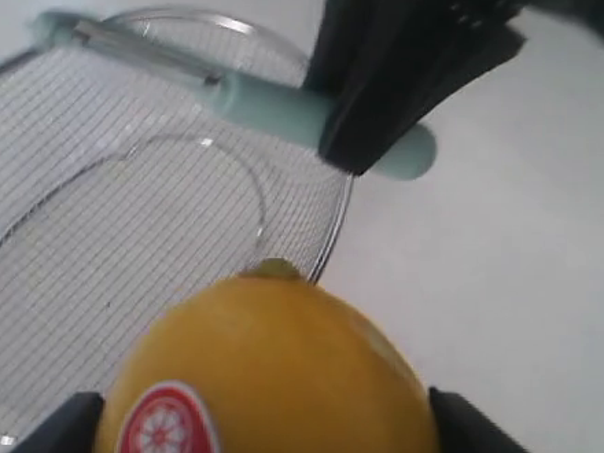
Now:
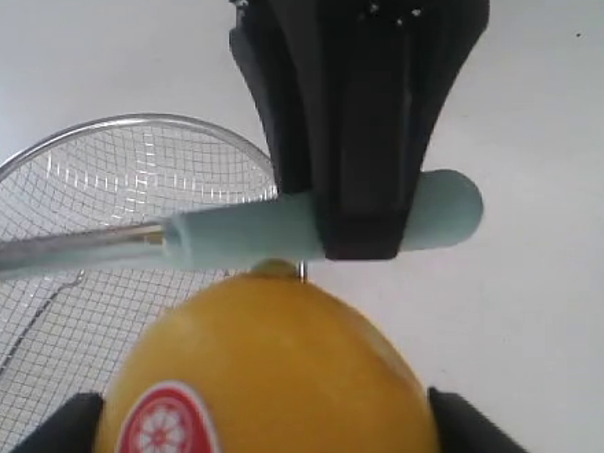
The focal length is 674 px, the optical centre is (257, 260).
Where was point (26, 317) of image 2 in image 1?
[71, 170]
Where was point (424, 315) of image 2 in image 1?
[427, 306]
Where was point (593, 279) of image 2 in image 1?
[587, 331]
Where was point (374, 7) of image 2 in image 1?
moved
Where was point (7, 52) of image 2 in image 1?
out of view
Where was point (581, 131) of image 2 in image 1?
out of view
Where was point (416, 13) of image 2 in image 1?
moved
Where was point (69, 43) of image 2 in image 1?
out of view
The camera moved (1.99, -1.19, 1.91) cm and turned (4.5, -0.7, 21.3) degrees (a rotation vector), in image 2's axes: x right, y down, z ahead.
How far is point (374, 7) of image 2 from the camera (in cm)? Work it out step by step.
Match in image 1: it moved, so can't triangulate
Depth by eye ≈ 15.3 cm
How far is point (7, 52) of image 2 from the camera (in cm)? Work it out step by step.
Match in image 1: out of view, so can't triangulate
Depth by eye ≈ 56.1 cm
